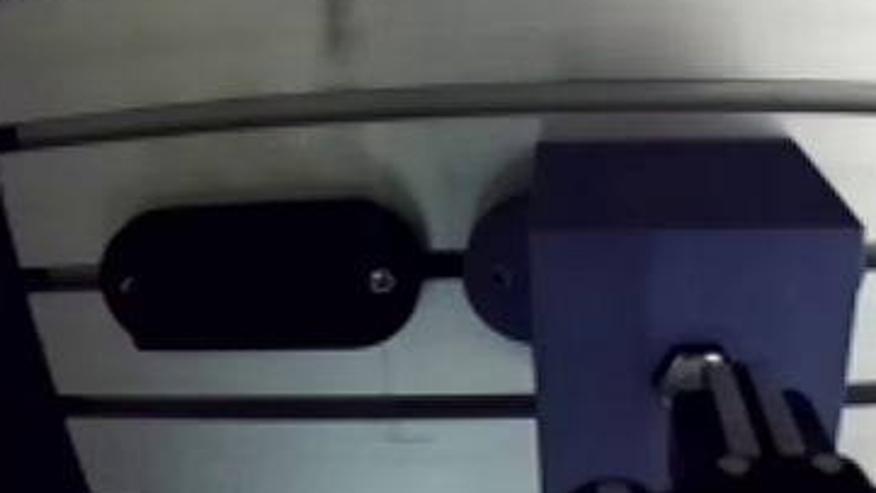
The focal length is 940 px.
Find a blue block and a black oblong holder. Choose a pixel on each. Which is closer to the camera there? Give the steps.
Blue block: at (695, 231), depth ≈ 20.0 cm
Black oblong holder: at (258, 275), depth ≈ 26.6 cm
Depths: 20.0 < 26.6
Closer to the camera: blue block
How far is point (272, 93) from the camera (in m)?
0.254
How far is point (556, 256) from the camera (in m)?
0.201
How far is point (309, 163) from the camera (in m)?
0.264
